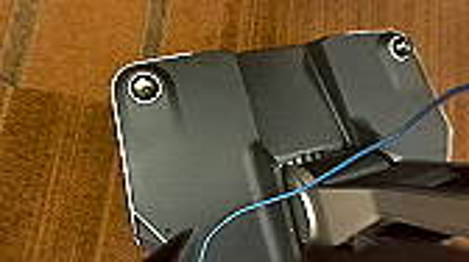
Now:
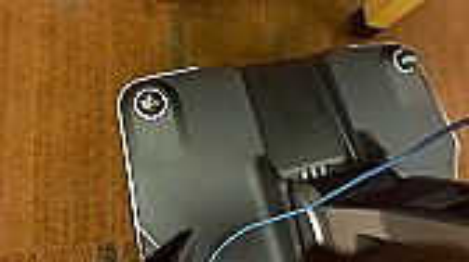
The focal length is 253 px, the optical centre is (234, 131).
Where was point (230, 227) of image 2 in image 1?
[224, 210]
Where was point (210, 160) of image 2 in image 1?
[205, 144]
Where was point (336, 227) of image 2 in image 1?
[329, 209]
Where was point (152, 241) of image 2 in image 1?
[147, 224]
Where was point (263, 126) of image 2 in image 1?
[258, 112]
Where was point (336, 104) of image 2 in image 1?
[330, 89]
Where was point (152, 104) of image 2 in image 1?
[146, 88]
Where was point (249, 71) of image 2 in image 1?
[244, 56]
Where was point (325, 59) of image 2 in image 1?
[320, 45]
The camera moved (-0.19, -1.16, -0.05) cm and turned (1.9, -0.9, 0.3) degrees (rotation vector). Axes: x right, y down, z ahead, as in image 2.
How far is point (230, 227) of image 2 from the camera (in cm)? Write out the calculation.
Same point in image 1: (224, 210)
Lens distortion: small
Corrected for the turn = (224, 210) rotated by (-1.9, 0.9, -0.3) degrees = (228, 219)
Shift in y = 219 - 227 = -8 px, too small to triangulate
Depth ~ 38.9 cm
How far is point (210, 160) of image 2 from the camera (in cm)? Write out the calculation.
Same point in image 1: (205, 144)
Lens distortion: small
Corrected for the turn = (205, 144) rotated by (-1.9, 0.9, -0.3) degrees = (209, 153)
Shift in y = 153 - 160 = -7 px, too small to triangulate
Depth ~ 42.0 cm
